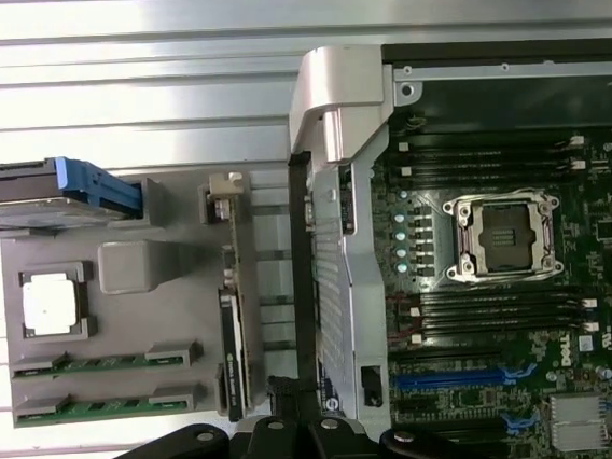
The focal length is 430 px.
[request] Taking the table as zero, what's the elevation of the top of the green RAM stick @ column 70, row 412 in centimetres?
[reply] Around 2.7 cm
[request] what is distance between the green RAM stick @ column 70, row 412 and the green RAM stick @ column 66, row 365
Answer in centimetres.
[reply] Around 3.7 cm
